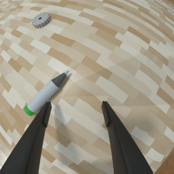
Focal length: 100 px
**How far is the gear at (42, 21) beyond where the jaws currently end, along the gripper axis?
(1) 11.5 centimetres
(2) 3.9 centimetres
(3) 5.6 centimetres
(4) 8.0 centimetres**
1

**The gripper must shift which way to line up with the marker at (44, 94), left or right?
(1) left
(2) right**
1

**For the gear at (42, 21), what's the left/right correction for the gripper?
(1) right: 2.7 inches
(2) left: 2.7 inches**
2

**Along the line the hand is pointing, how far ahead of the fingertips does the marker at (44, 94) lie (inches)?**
0.4 inches.

